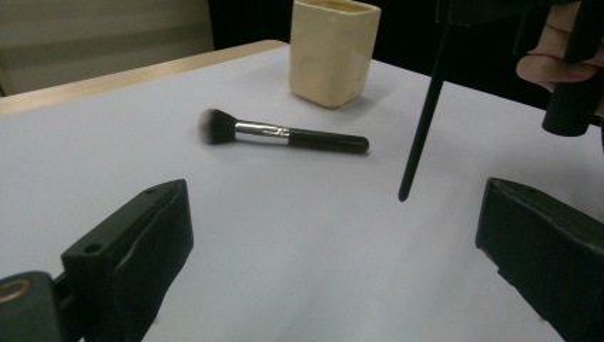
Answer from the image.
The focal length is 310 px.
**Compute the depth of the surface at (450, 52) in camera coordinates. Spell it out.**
Fourteen centimetres

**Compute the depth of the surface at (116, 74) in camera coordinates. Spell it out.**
Forty-five centimetres

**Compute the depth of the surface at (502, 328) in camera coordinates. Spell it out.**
Eighteen centimetres

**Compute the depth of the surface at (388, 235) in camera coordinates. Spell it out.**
Twenty-two centimetres

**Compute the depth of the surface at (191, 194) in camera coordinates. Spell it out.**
Twenty-four centimetres

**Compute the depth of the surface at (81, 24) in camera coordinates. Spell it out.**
One hundred twenty-four centimetres

